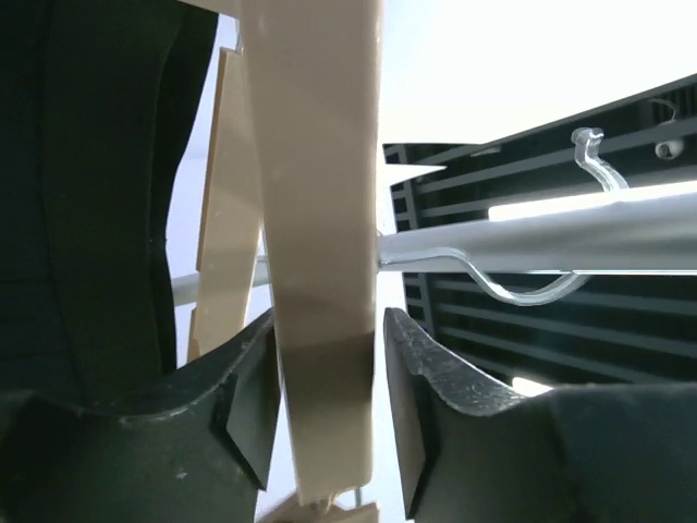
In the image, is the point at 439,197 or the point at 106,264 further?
the point at 439,197

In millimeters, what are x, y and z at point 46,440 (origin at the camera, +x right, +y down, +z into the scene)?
(-28, 16, 38)

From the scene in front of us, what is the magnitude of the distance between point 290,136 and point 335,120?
10 millimetres

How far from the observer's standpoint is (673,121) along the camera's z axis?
1.808m

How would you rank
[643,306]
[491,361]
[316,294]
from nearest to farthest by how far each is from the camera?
[316,294] → [643,306] → [491,361]

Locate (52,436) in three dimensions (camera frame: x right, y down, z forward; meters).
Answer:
(-0.027, 0.016, 0.039)

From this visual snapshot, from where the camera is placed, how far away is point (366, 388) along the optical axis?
0.127 m

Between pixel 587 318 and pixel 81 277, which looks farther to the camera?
pixel 587 318

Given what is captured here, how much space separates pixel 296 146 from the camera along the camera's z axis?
0.303ft

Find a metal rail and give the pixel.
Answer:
[545,245]

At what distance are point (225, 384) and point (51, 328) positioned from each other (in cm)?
16.5

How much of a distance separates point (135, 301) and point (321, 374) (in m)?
0.141

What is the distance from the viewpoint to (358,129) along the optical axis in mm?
92

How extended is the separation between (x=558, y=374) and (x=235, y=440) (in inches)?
114.00

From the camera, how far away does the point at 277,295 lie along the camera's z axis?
0.108m

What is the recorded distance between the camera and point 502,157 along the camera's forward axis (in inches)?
104.48

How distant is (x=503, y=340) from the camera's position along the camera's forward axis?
2.971 m

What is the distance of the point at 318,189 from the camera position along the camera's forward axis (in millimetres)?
97
